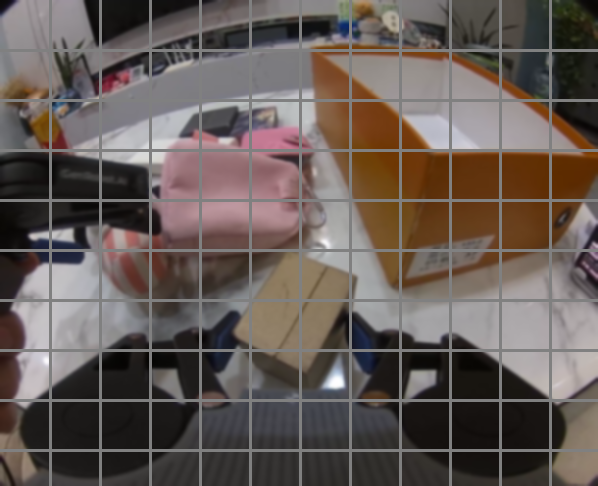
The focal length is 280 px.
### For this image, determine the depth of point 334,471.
3.6 centimetres

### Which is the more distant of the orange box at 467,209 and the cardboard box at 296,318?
the orange box

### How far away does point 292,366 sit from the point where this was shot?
10.3 centimetres

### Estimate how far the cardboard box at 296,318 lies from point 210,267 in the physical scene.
13.3 centimetres

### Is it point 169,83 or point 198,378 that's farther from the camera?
point 169,83

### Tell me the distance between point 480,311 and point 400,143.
13.7 centimetres

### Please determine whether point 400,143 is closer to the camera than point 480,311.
yes

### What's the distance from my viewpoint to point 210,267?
22.7 centimetres

